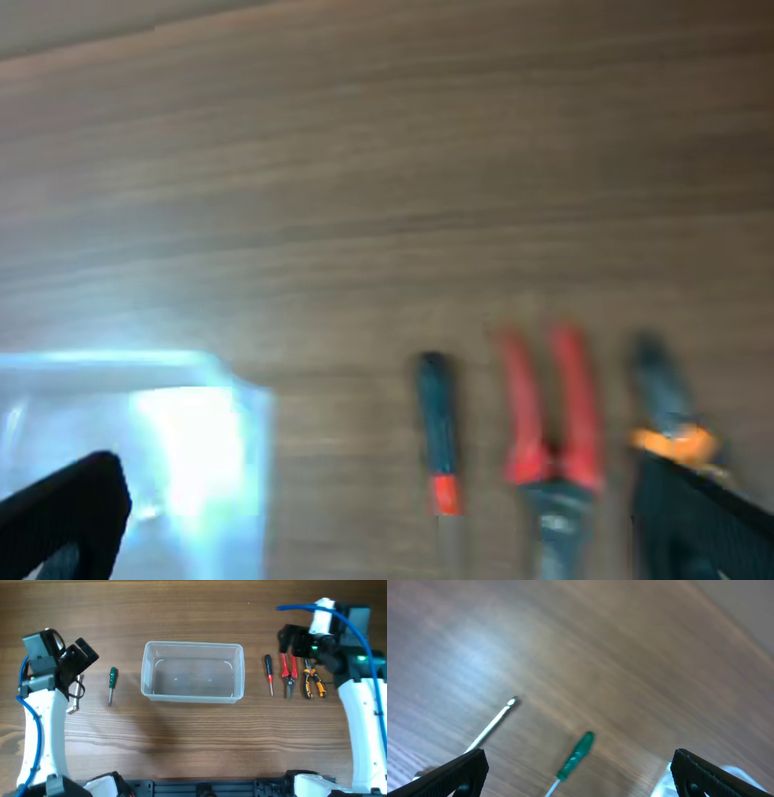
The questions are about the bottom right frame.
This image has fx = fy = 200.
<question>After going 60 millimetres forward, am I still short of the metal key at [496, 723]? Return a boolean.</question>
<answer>true</answer>
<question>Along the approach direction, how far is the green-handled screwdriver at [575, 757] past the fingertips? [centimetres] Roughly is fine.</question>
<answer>Estimated 12 centimetres.</answer>
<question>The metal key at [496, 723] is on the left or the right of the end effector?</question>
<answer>Easy: left.</answer>
